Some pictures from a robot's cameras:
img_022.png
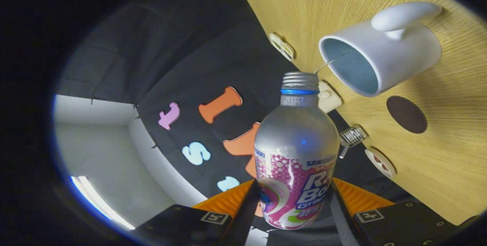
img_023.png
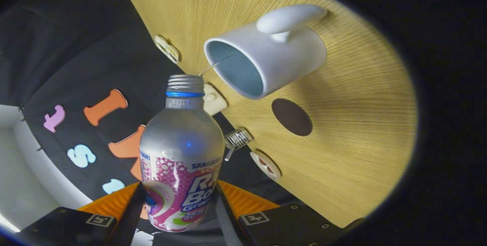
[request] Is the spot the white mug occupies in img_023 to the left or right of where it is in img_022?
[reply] left
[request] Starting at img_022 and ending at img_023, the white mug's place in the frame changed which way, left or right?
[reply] left
